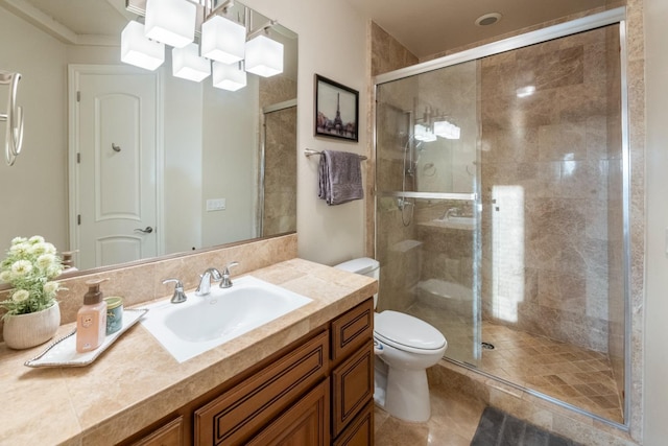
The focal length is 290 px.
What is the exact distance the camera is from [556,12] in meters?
2.05

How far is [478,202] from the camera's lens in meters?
2.04

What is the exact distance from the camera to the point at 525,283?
242cm

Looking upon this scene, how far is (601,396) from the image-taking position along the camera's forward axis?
1644 mm

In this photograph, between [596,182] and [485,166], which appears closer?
[596,182]

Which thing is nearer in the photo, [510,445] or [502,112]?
[510,445]

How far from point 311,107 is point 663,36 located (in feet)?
4.99

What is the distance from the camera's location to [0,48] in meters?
0.80

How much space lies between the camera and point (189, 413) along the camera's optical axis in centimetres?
64

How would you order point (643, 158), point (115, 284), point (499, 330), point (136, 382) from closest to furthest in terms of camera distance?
1. point (136, 382)
2. point (115, 284)
3. point (643, 158)
4. point (499, 330)

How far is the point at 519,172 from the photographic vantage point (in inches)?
94.0

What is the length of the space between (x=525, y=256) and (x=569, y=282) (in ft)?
1.11

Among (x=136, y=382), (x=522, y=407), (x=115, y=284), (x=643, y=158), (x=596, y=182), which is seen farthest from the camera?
(x=596, y=182)

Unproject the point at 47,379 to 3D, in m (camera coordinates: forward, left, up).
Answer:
(0.62, 0.61, -0.33)

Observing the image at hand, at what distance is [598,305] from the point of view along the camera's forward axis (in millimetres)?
2133

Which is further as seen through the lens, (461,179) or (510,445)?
(461,179)

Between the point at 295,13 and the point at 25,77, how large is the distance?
4.16 feet

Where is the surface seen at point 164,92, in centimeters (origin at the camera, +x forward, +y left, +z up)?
(113, 66, 51)

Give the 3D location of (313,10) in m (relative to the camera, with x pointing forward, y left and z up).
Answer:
(1.72, 0.12, 1.26)

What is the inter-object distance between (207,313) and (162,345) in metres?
0.33

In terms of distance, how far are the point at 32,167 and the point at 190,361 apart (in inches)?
30.1

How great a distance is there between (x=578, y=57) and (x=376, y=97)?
148 cm

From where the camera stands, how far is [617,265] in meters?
1.70
